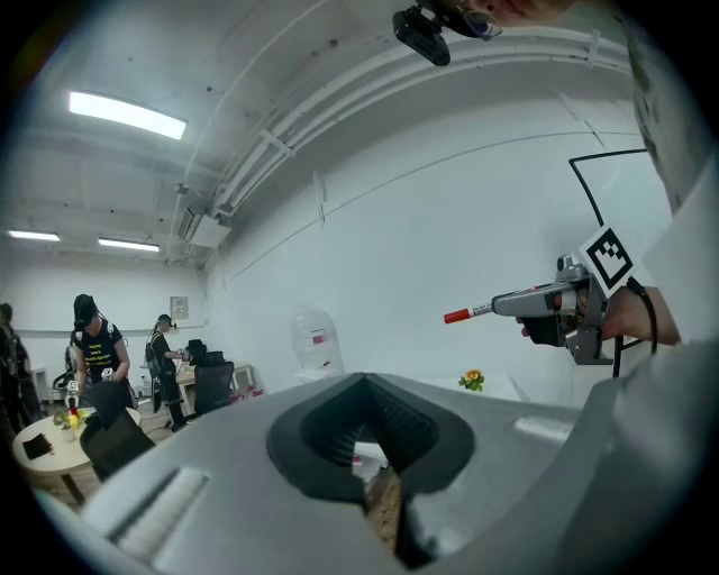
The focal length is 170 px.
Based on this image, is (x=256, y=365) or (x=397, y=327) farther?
(x=256, y=365)

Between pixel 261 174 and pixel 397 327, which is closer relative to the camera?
pixel 397 327

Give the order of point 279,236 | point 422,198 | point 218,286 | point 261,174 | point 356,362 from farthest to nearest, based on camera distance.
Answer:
point 218,286 → point 279,236 → point 261,174 → point 356,362 → point 422,198

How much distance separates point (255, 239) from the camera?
6.412 ft

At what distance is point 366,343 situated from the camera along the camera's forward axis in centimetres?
115.5

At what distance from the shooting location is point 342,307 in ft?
4.150

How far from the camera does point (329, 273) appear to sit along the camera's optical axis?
4.372 feet

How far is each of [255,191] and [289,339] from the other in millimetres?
2191

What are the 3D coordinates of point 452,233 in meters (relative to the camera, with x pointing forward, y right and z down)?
(0.905, 0.530, -0.321)

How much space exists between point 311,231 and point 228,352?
103.03 inches

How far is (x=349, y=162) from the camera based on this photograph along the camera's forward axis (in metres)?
1.283

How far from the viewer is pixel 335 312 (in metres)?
1.296

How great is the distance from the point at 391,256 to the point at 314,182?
113.2 cm

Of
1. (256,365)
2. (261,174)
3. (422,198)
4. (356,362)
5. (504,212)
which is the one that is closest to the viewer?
(504,212)

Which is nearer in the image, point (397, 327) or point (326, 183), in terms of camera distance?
point (397, 327)

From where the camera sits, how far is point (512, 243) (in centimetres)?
73.4

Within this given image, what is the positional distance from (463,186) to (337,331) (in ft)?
4.356

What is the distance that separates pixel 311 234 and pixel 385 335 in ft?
3.486

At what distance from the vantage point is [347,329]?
4.054 feet

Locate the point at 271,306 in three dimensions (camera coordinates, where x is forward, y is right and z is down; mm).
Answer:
(1709, -981, 201)

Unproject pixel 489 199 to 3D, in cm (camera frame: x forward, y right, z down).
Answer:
(79.2, 74.6, -51.8)

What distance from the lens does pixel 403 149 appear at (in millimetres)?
1052

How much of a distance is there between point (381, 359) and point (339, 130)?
2148 millimetres
